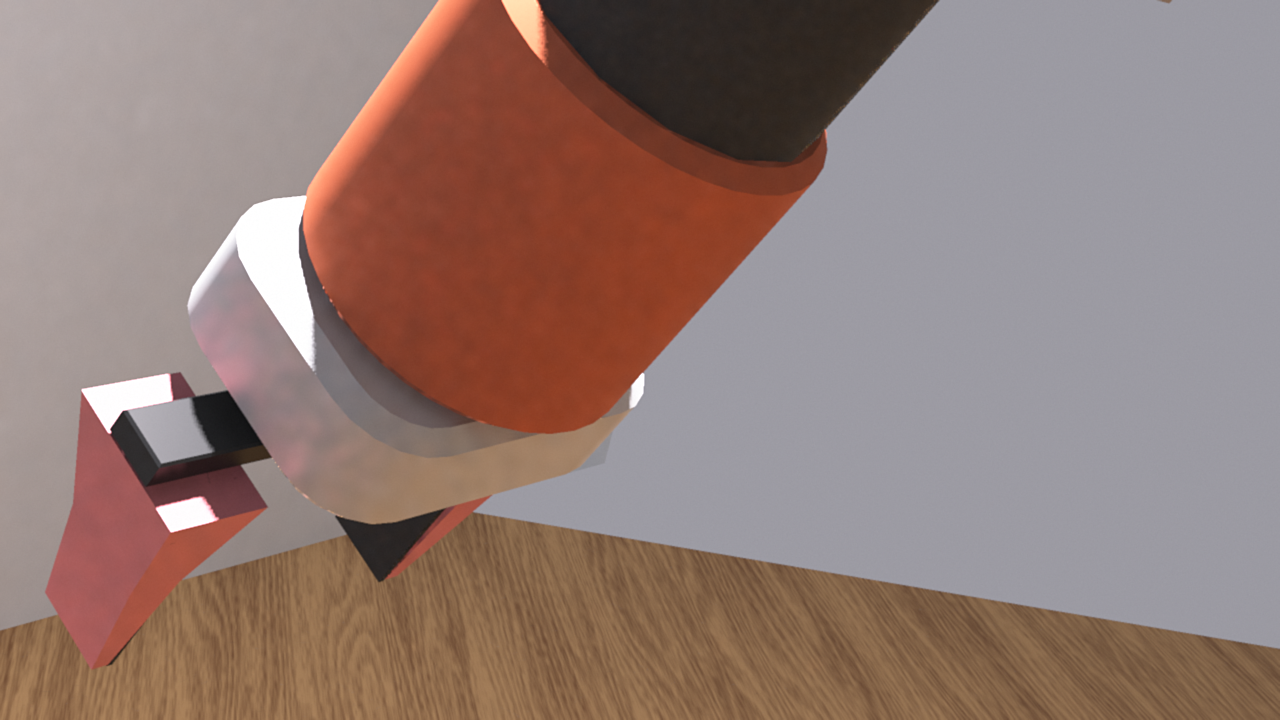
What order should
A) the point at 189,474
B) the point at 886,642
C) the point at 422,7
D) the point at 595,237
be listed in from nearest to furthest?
the point at 595,237 < the point at 189,474 < the point at 422,7 < the point at 886,642

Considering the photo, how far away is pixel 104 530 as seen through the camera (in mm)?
364

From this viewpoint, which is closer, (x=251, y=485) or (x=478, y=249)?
(x=478, y=249)

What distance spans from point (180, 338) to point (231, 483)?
10.268 ft

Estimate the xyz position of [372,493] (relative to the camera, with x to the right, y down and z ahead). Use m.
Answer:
(-0.043, 0.022, 0.348)

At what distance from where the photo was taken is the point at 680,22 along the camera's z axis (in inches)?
12.04

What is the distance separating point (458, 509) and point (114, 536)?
8.9 centimetres

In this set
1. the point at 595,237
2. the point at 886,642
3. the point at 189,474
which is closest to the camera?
the point at 595,237

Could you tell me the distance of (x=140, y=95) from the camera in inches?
123.87

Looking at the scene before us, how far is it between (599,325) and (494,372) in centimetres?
1.9

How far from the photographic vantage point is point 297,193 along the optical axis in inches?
139.65

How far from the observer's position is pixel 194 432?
34.9 centimetres

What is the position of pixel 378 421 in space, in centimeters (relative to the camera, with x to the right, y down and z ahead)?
(-4.1, 1.0, 34.1)

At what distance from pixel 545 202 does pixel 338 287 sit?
0.043 meters

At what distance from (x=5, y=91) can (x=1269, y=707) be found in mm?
2804

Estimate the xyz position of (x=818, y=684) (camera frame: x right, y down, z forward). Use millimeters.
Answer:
(323, 588, 3888)

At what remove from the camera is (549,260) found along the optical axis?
1.072 ft

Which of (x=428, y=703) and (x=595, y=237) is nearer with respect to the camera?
(x=595, y=237)

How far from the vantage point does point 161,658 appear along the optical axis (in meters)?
3.323

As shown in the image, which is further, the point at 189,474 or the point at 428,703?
the point at 428,703

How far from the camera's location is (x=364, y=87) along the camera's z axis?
3.607 metres

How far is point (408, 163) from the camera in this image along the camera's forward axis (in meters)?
0.332

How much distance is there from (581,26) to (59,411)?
3.042 m
